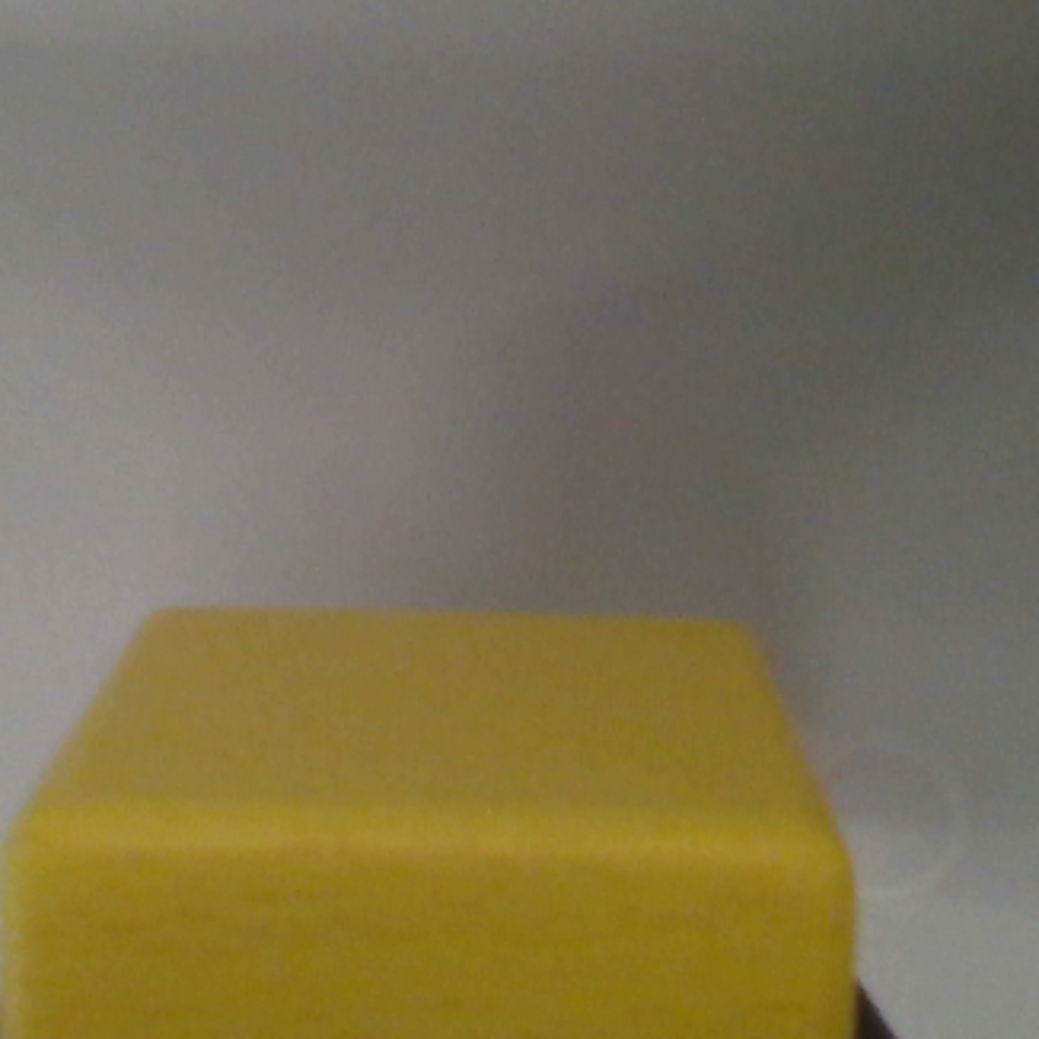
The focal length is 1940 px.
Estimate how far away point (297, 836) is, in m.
0.10
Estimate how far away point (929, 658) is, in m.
0.17
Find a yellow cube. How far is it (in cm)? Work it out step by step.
Pixel: (425, 878)
Edge pixels: (4, 862), (846, 862)
Span in pixels = 846 - 4 = 842 px
Real span ~ 4.2 cm
Depth = focal length * real span / span in pixels = 1940 * 4.2 / 842 = 9.7 cm
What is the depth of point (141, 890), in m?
0.10
